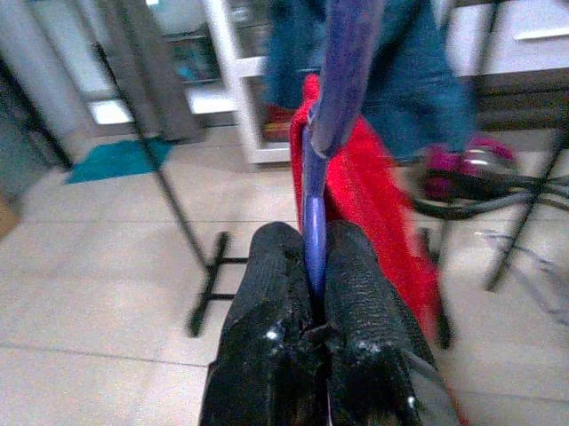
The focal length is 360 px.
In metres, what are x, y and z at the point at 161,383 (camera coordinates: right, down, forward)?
(-0.299, 0.429, 0.861)

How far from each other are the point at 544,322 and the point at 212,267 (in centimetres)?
85.2

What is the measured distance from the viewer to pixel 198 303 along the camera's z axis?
0.97 m

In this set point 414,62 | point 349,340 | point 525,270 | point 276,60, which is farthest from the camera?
point 525,270

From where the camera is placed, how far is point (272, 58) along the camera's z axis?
714 millimetres

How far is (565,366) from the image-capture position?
0.75 m

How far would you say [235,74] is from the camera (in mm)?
1172

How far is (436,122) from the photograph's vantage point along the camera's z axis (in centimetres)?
51.7

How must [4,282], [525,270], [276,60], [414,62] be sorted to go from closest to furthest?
1. [414,62]
2. [276,60]
3. [525,270]
4. [4,282]

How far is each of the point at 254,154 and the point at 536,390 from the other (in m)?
1.06

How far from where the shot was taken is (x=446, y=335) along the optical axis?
0.82m

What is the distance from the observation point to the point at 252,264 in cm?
7.4

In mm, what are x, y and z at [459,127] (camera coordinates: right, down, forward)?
(253, -116, 517)

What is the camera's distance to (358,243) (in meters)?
0.08

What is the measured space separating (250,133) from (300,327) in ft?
4.20

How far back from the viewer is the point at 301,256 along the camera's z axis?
0.245ft

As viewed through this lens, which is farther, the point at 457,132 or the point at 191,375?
the point at 191,375

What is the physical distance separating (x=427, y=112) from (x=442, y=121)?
25 millimetres

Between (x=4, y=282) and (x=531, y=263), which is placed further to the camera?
(x=4, y=282)

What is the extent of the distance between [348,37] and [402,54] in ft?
1.65

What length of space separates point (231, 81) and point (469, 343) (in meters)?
1.02

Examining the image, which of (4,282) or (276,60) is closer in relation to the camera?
(276,60)

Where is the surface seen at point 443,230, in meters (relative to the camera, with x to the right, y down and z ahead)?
(0.359, 0.053, 0.807)
